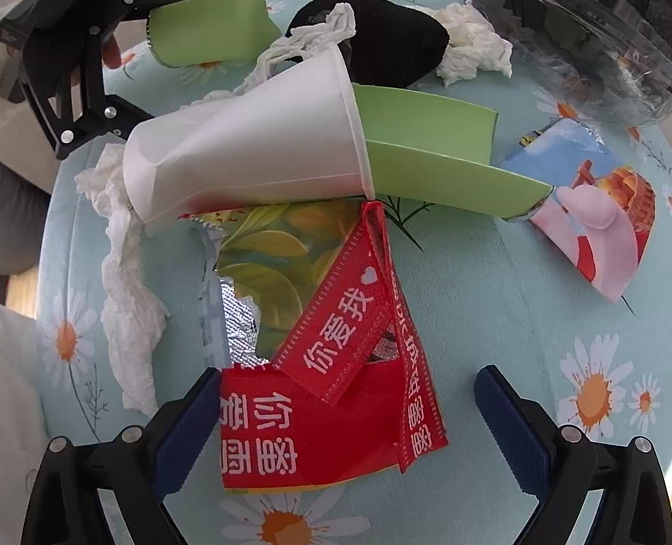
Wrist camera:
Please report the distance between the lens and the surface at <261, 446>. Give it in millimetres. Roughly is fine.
98mm

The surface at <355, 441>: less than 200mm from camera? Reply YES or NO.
YES

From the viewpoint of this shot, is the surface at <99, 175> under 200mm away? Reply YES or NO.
YES

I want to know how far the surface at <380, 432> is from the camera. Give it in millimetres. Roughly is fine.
98mm

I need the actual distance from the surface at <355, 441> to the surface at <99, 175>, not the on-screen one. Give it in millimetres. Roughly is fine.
154mm

